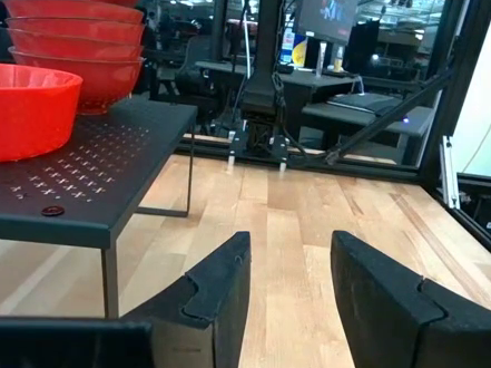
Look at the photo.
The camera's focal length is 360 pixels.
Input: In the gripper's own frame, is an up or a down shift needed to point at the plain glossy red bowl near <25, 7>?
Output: up
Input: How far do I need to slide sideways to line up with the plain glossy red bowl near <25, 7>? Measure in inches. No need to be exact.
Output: 8 inches to the left
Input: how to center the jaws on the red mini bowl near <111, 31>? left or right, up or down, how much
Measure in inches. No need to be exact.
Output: 5 inches to the left and 3 inches up
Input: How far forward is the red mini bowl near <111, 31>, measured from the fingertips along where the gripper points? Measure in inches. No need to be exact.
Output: 10 inches
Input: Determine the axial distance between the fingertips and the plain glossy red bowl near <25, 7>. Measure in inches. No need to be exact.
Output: 9 inches
